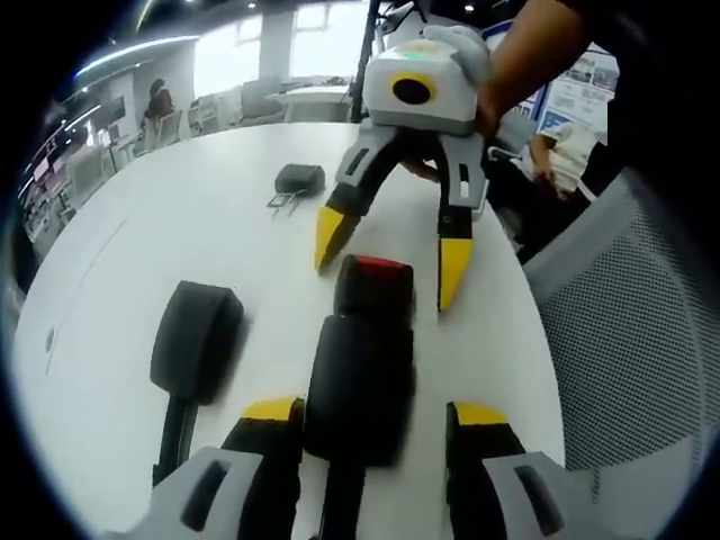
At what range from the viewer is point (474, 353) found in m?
0.15

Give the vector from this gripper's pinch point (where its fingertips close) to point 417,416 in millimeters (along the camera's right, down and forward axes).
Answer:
(24, 17, 7)

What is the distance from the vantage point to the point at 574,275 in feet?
0.56

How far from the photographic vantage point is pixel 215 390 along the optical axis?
0.375 feet

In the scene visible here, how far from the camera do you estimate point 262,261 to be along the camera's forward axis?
0.18 meters

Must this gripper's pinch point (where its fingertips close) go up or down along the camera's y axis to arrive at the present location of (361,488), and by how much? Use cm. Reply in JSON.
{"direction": "down", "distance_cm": 4.5}

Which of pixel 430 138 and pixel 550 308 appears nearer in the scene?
pixel 430 138

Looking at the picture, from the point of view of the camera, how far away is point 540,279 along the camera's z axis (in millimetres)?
204

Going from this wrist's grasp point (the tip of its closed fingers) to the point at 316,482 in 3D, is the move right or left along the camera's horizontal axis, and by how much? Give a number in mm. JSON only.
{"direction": "left", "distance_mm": 32}

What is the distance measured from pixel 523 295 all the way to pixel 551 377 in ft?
0.27

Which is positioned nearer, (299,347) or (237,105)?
(299,347)

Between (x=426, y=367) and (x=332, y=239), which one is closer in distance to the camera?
(x=426, y=367)

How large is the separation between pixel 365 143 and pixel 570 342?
262 millimetres

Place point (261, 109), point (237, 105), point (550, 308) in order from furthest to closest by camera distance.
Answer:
point (237, 105), point (261, 109), point (550, 308)

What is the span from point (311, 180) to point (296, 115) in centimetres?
192.0

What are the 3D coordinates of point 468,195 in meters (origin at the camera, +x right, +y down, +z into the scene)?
(0.067, -0.063, 0.143)

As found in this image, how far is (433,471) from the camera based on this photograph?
10.1cm

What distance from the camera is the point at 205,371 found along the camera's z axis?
0.11 m

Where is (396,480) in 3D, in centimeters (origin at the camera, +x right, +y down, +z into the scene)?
(1.4, 10.5, 9.7)

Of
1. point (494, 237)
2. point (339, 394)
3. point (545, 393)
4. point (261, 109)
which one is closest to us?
point (339, 394)

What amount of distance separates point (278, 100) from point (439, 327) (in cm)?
198.6

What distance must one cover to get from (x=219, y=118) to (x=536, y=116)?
12.805 ft

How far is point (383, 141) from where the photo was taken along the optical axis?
6.14 inches

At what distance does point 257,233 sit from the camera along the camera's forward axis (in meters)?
0.20

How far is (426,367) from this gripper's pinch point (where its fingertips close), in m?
0.04

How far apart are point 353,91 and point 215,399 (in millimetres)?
904

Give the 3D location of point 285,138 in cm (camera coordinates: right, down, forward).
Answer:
(-17.7, -30.8, 40.0)
